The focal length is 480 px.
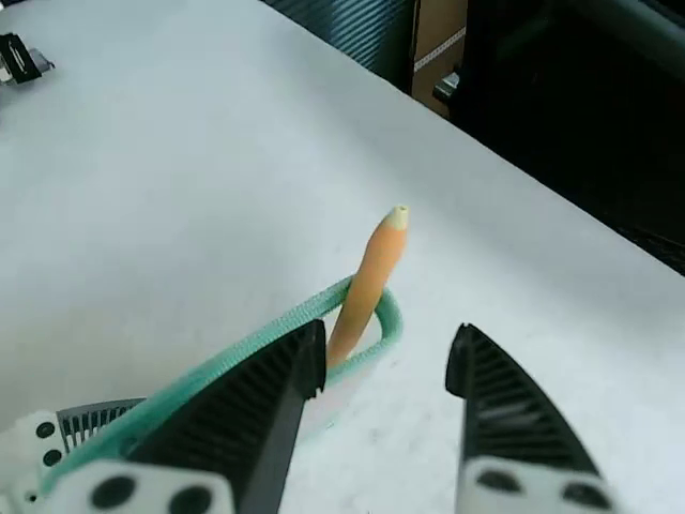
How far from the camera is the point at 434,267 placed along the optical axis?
0.42 m

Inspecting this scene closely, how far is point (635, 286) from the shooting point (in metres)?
0.42

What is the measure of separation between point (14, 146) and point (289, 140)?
0.25 meters

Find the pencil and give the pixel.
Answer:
(368, 280)

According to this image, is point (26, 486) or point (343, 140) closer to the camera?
point (26, 486)

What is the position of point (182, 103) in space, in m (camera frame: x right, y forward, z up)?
(-0.173, 0.486, 0.155)

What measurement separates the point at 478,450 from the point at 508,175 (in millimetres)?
423

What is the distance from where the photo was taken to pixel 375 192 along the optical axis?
17.71 inches

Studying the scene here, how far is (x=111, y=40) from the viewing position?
52.3 centimetres

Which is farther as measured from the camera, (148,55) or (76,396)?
(148,55)

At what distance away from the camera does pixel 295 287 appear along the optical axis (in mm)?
398

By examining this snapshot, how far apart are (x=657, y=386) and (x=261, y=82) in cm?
45.7

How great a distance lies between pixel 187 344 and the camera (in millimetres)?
369

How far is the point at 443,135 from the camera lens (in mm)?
489

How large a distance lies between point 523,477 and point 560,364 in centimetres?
33.7

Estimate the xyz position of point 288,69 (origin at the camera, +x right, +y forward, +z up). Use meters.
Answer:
(-0.071, 0.519, 0.202)

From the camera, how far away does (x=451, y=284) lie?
0.41m

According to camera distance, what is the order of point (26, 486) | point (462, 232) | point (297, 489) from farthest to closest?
point (462, 232) > point (297, 489) > point (26, 486)
